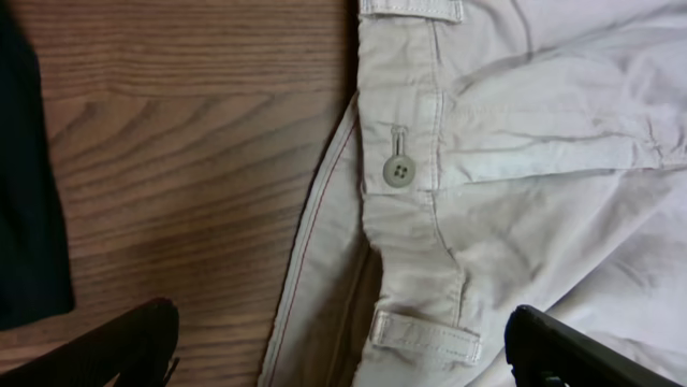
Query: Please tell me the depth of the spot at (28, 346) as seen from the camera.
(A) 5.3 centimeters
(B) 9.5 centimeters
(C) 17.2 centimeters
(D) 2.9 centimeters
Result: C
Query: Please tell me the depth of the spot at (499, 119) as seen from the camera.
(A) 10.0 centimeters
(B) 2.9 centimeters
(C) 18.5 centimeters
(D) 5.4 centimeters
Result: C
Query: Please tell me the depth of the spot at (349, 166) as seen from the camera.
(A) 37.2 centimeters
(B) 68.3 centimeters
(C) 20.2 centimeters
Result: C
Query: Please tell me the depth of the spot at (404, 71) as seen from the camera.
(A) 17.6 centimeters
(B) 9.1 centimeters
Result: A
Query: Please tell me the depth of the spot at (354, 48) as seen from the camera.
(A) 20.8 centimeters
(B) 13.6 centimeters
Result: A
